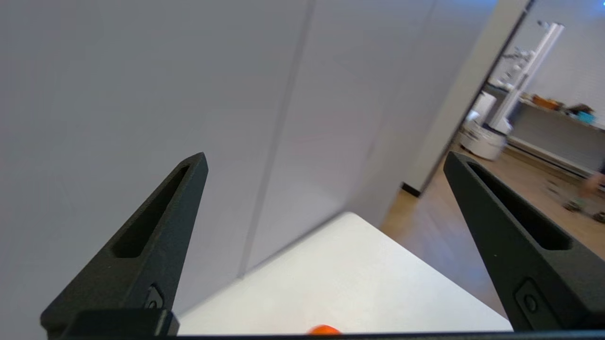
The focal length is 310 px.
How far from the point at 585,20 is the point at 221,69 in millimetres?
5136

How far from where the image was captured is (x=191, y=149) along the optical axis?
12.77 inches

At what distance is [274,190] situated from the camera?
0.504m

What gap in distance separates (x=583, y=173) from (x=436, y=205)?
3215mm

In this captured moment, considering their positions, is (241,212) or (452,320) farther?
(452,320)

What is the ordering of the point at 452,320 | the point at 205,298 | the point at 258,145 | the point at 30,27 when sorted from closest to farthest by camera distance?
the point at 30,27
the point at 258,145
the point at 205,298
the point at 452,320

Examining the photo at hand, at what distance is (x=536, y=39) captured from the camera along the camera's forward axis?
12.132 feet

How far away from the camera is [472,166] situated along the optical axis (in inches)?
4.22

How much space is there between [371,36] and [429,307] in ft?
1.789

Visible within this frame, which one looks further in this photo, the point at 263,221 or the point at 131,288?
the point at 263,221

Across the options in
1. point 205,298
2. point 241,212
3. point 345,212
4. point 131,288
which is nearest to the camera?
point 131,288

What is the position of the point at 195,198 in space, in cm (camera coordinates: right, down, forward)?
(-3.9, 0.8, 10.5)

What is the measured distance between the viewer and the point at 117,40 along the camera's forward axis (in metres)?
0.218

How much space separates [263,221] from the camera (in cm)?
53.3

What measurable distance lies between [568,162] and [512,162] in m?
0.810

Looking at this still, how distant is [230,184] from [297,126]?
13.0 centimetres

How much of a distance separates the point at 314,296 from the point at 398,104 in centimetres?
45.9

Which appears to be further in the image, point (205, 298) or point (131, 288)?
point (205, 298)

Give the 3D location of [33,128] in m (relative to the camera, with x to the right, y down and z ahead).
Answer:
(-0.187, -0.031, 0.206)

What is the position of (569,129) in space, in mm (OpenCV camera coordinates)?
(3524, -600, 4057)

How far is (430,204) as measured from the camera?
2417mm

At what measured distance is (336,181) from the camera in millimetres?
670

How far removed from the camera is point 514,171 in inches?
150.55
